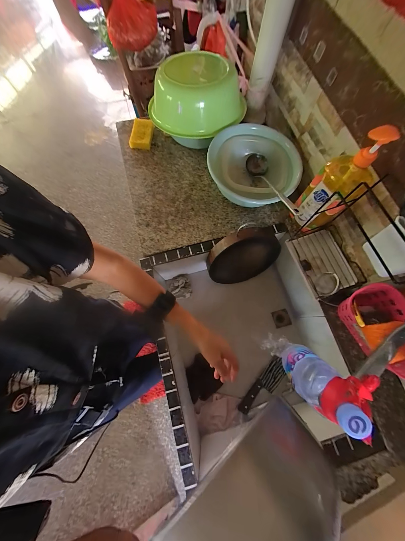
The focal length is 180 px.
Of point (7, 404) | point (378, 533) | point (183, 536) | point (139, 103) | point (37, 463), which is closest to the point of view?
point (7, 404)

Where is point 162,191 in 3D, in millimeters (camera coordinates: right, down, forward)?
(-141, -282, 653)

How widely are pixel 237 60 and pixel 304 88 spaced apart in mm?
349

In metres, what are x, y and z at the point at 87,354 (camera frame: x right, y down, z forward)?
(-0.156, 0.115, 0.249)

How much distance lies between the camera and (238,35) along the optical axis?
2.299 ft

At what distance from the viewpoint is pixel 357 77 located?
39.0cm

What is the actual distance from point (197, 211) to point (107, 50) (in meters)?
0.997

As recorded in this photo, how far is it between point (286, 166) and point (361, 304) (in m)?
0.512

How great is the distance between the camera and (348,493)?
421 millimetres

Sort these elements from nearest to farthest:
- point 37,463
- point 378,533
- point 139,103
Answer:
point 37,463
point 378,533
point 139,103

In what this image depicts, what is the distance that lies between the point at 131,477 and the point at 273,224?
1415 millimetres

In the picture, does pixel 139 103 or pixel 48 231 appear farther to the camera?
pixel 139 103

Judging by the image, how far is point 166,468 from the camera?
963mm

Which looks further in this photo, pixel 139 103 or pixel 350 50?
pixel 139 103

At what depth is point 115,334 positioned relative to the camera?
348 mm

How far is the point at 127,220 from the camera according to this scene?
136.9 cm

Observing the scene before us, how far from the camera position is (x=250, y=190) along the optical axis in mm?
596

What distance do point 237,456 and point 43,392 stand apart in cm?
28.0

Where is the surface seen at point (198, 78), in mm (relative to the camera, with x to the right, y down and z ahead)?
(-13, -614, 587)

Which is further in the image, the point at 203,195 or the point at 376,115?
the point at 203,195

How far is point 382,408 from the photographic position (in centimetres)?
45.9

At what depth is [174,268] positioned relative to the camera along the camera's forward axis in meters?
0.648

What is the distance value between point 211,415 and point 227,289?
17.79 inches
